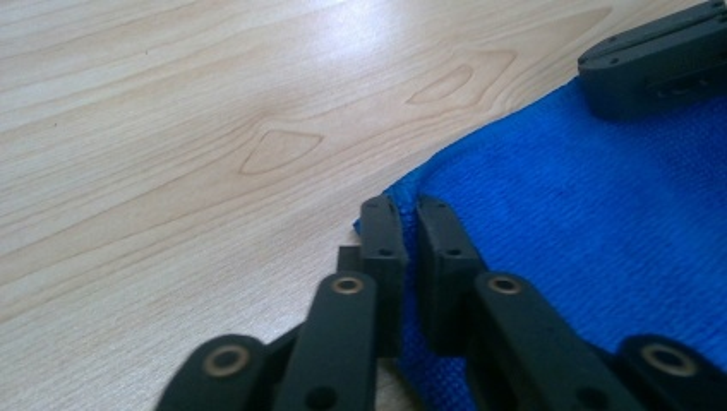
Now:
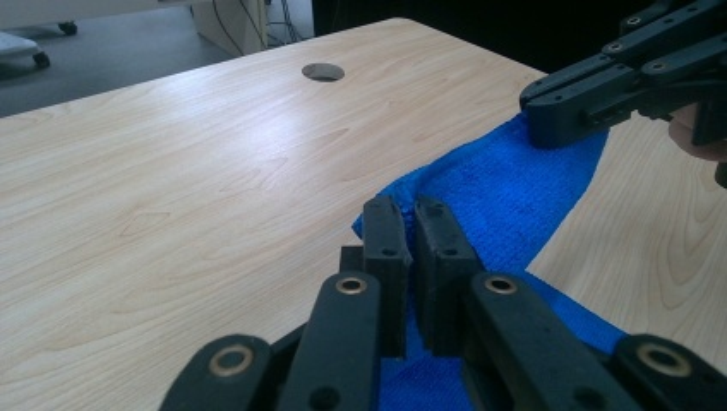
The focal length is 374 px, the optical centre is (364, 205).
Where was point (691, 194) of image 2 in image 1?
out of view
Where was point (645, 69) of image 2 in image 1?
moved
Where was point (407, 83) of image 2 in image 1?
out of view
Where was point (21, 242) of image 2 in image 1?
[72, 157]
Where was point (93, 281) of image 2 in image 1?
[196, 268]
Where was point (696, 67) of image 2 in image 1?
moved
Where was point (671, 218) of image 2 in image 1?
out of view
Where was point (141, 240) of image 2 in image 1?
[276, 189]
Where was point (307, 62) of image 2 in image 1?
out of view
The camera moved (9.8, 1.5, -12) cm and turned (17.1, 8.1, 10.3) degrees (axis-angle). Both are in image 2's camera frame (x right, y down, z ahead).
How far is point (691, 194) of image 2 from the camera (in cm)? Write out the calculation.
Match in image 1: out of view, so can't triangulate
Depth by eye: about 33.4 cm
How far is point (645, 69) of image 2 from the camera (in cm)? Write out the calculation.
Match in image 1: it moved, so can't triangulate
Depth by eye: about 14.2 cm
